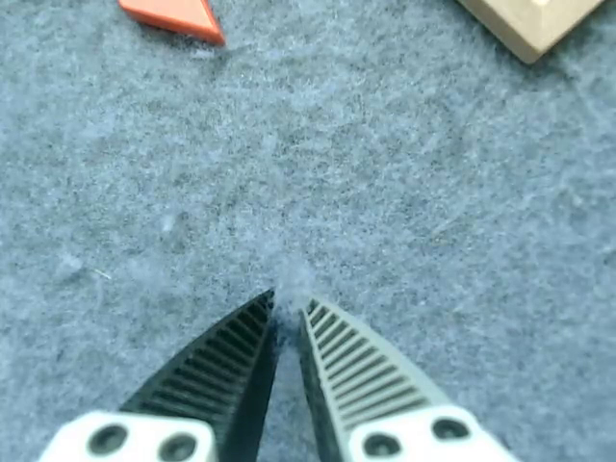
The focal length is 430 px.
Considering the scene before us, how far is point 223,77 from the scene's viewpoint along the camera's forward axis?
139 mm

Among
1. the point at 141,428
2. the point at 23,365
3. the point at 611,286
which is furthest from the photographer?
the point at 23,365

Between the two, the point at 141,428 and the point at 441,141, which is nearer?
the point at 141,428

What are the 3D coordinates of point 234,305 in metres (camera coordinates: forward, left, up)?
(0.135, 0.023, -0.023)

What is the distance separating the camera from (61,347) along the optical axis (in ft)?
0.46

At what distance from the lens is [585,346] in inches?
4.82

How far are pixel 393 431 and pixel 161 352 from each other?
8.9 cm

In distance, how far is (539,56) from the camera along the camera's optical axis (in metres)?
0.12

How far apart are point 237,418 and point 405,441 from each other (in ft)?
0.11

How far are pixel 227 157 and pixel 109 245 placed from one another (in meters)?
0.05

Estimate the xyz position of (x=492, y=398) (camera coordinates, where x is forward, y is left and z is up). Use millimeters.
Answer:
(125, -53, -48)

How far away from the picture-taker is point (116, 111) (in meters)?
0.14

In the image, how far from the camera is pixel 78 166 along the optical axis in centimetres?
14.4

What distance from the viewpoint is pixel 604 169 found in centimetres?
12.4

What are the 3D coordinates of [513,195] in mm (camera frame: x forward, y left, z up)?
(127, -60, 10)

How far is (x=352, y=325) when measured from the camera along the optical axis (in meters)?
0.10

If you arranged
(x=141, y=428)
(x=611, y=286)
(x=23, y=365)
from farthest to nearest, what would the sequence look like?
(x=23, y=365)
(x=611, y=286)
(x=141, y=428)

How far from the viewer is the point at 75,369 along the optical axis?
14.0 cm

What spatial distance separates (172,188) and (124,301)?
39mm

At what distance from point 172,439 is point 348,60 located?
11.3 centimetres

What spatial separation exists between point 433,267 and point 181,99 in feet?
0.31

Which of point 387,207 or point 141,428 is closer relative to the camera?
point 141,428
